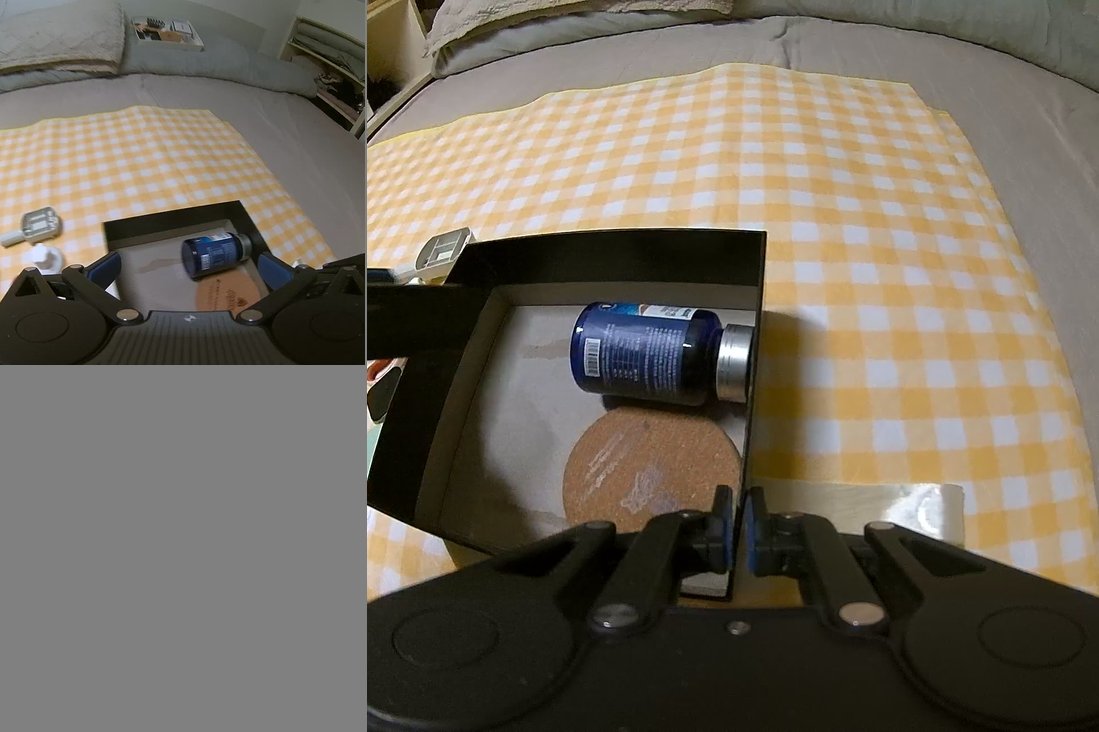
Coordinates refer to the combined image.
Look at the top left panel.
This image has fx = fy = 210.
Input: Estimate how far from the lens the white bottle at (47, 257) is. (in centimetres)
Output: Roughly 23 centimetres
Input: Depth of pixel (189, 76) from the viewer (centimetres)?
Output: Roughly 100 centimetres
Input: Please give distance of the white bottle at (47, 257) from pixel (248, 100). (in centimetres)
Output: Roughly 101 centimetres
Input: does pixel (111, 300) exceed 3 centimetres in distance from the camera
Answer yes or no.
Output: Yes
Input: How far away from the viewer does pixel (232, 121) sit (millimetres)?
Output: Roughly 713 millimetres
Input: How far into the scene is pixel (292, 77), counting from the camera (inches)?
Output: Roughly 46 inches
